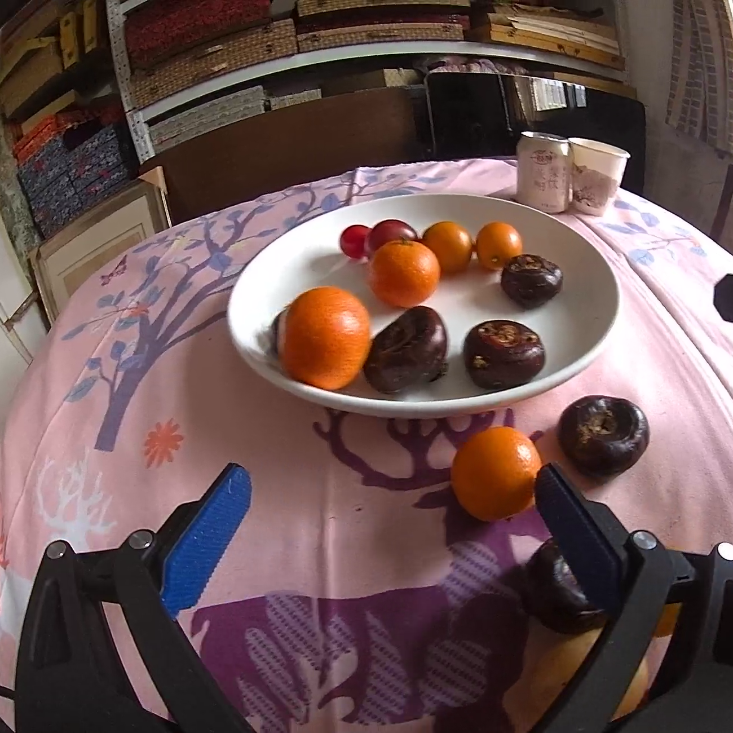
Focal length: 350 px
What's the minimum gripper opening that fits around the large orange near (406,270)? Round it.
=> The width across the large orange near (406,270) works out to 0.04 meters.
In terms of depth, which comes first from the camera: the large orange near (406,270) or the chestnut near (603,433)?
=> Weighing the large orange near (406,270) against the chestnut near (603,433) for camera distance, the nearer is the chestnut.
